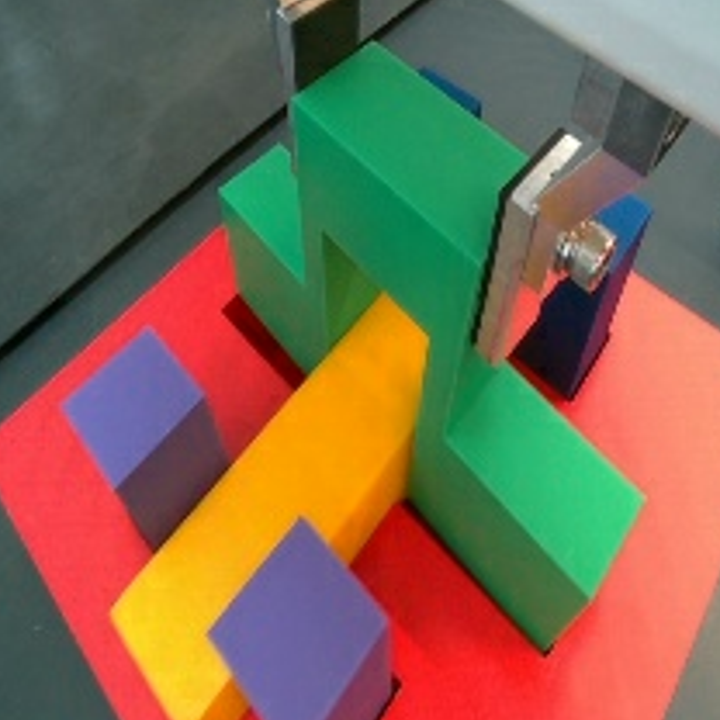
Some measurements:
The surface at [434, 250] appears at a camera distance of 5.0 inches.
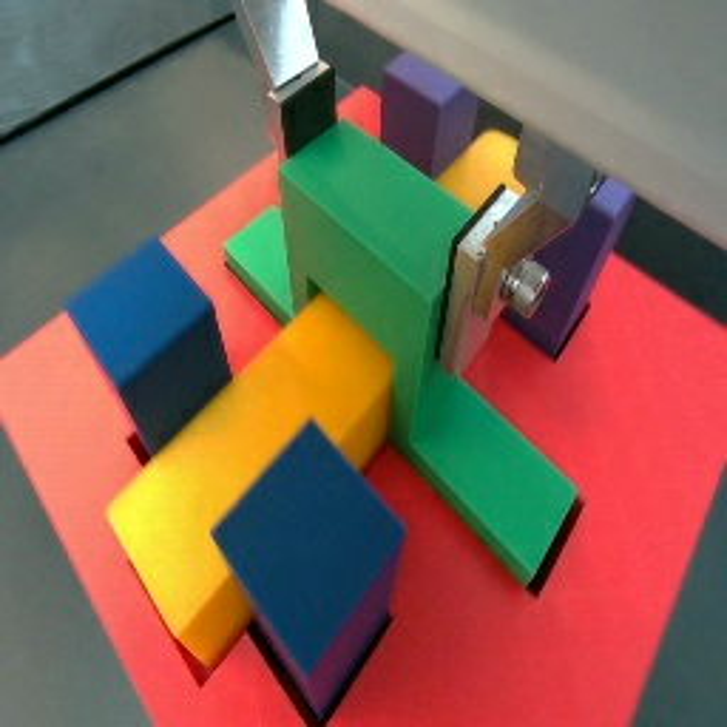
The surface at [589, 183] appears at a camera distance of 3.4 inches.
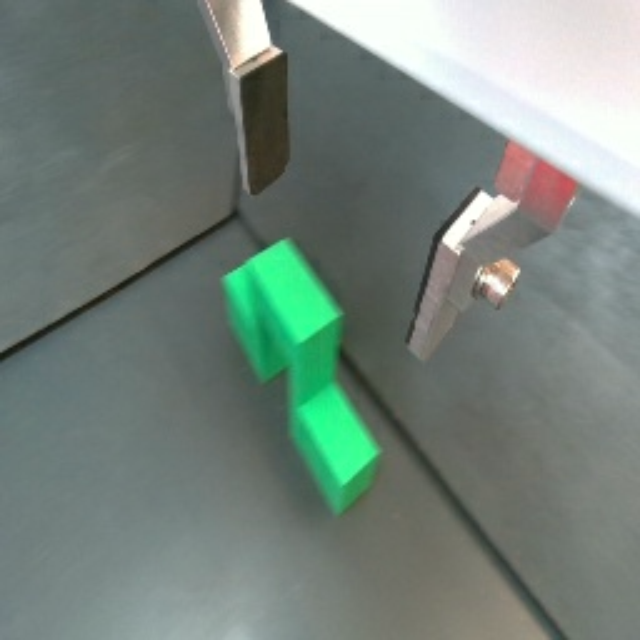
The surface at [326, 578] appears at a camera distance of 10.2 inches.
